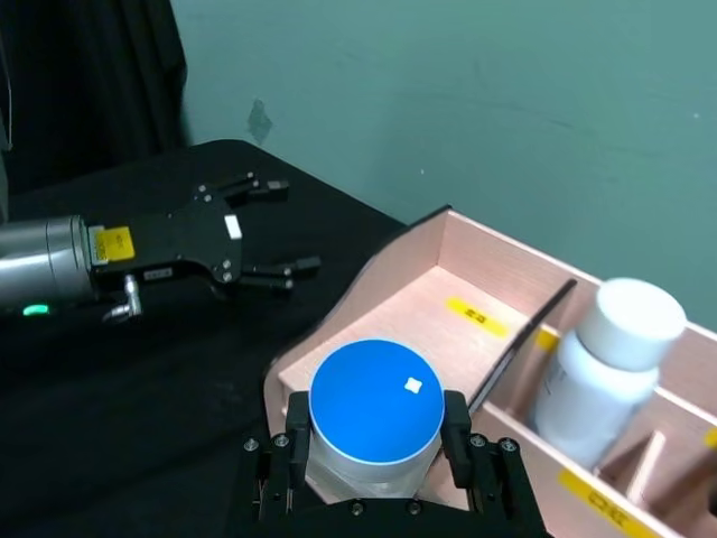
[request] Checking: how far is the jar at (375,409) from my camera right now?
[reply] around 5.8 inches
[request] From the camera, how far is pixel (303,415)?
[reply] around 5.8 inches
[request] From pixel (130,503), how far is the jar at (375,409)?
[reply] around 9.5 inches
